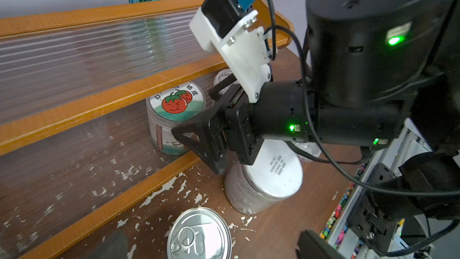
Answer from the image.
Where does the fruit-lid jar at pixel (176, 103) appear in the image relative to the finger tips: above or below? above
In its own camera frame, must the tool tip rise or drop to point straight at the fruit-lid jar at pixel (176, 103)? up
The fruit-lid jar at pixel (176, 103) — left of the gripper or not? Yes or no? yes
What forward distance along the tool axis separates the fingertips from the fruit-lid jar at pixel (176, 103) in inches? 7.1in
